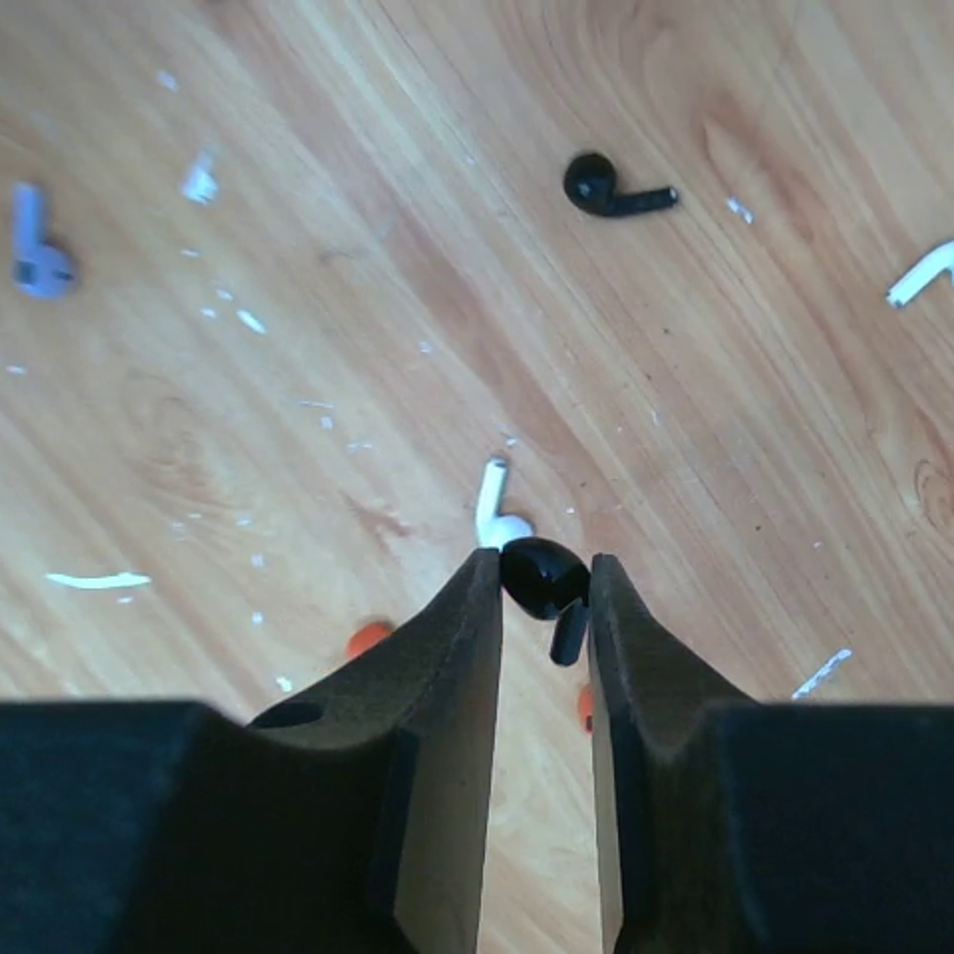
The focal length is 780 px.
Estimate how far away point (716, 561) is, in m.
0.256
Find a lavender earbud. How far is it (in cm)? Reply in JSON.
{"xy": [30, 247], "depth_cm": 22.5}
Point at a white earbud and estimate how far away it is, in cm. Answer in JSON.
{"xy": [949, 265], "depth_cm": 22.5}
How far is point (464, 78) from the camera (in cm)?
21.9
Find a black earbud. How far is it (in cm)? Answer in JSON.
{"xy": [537, 573], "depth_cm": 14.3}
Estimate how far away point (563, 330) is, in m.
0.237
